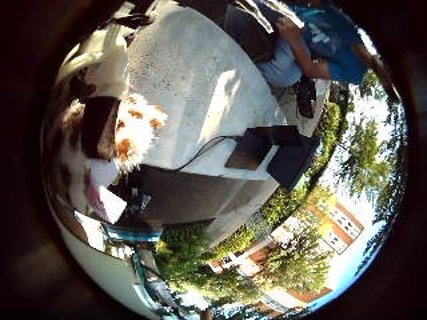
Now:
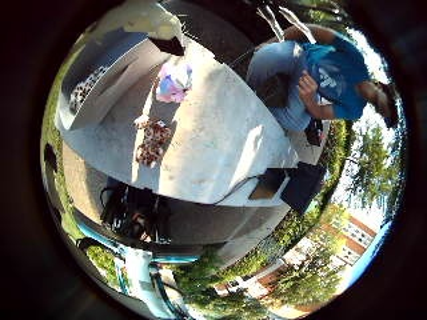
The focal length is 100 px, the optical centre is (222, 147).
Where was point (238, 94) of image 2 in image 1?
[202, 30]
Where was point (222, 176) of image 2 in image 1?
[183, 130]
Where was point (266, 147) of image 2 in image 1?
[244, 99]
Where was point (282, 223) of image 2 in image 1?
[270, 200]
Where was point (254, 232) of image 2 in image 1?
[242, 208]
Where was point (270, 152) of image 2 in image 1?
[250, 108]
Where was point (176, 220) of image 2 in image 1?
[158, 196]
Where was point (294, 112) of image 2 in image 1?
[281, 63]
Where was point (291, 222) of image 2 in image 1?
[279, 199]
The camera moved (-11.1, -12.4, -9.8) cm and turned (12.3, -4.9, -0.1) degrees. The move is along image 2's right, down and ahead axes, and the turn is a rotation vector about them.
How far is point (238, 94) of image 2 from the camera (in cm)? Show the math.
Match in image 1: (202, 30)
Lens distortion: too large to triangulate
Depth by eye ≈ 38.6 cm
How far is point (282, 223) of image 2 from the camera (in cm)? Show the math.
Match in image 1: (270, 200)
Lens distortion: too large to triangulate
Depth by eye ≈ 309.9 cm
